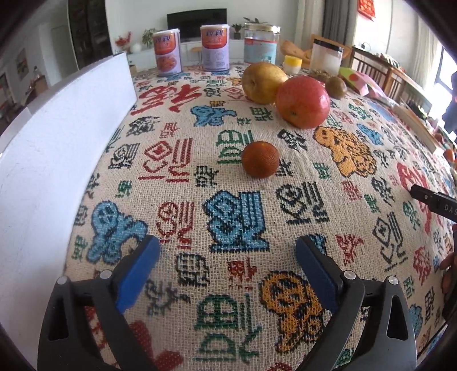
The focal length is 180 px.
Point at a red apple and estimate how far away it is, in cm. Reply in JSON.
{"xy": [302, 99], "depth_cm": 16.2}
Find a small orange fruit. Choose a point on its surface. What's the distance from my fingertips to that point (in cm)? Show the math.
Where the fingertips would meet: pixel (225, 235), depth ≈ 13.1 cm
Small orange fruit: pixel (259, 156), depth ≈ 13.2 cm
Ahead = object depth − fingertip depth = 13.2 − 13.1 = 0.1 cm
Right of the fingertips ≈ 2.6 cm
Down from the fingertips ≈ -6.0 cm
Straight-line distance = √(ahead² + right² + down²) = √(0.1² + 2.6² + (-6.0)²) = 6.5 cm
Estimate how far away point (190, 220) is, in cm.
12.6
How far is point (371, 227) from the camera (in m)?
0.115
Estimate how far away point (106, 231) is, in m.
0.117
